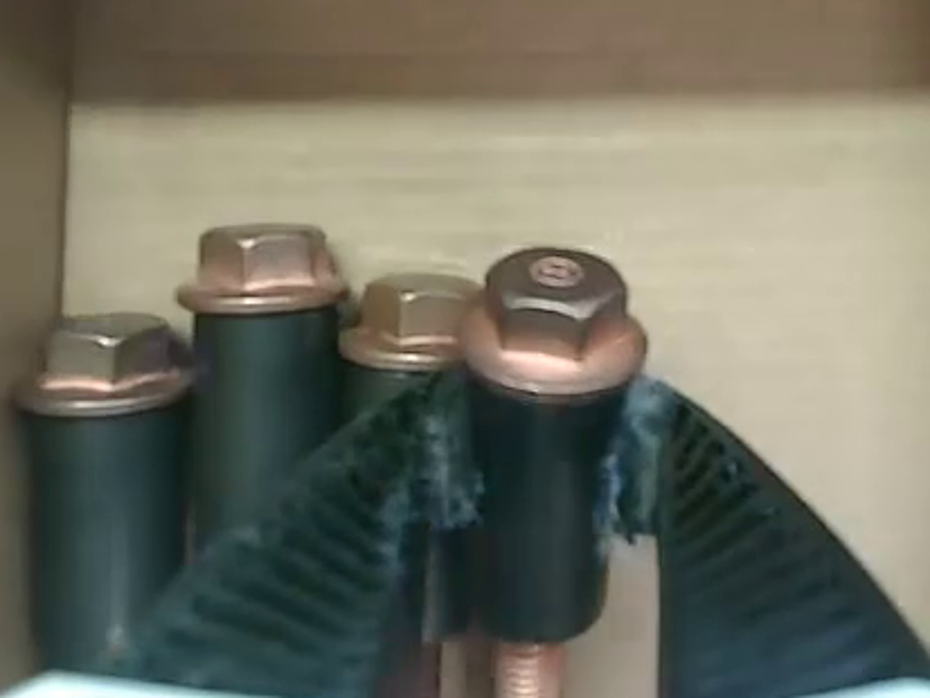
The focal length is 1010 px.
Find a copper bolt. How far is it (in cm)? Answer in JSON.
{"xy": [255, 266], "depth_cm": 12.5}
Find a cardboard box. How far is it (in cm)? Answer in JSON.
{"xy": [917, 124], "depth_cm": 14.4}
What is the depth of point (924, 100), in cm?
14.4
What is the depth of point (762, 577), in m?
0.092
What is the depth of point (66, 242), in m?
0.139
